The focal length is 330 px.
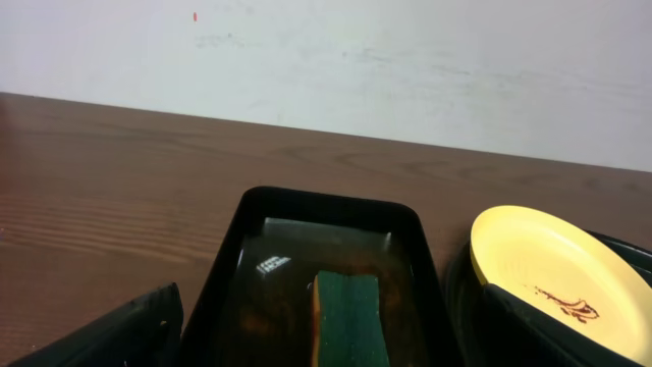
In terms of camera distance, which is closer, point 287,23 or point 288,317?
point 288,317

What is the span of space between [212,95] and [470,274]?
481mm

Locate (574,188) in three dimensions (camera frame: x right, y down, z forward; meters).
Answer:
(0.416, 0.007, 0.556)

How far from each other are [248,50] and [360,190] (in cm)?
28.5

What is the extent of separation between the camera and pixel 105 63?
0.54 meters

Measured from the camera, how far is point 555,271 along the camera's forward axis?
13.62 inches

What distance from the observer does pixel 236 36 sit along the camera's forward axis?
51.1cm

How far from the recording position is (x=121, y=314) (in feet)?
0.24

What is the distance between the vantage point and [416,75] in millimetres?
539

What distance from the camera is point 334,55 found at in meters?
0.52

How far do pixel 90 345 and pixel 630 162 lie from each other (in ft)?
2.73

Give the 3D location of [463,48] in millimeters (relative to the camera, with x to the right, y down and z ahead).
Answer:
(210, -212, 514)

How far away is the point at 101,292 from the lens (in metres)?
0.27

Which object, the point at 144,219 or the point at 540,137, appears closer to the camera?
the point at 144,219

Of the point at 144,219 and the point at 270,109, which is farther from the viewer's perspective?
the point at 270,109

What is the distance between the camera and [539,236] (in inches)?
14.99

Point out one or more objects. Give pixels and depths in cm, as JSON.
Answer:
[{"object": "sponge", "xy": [349, 321], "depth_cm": 24.2}]

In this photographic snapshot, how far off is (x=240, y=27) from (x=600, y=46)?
560 mm
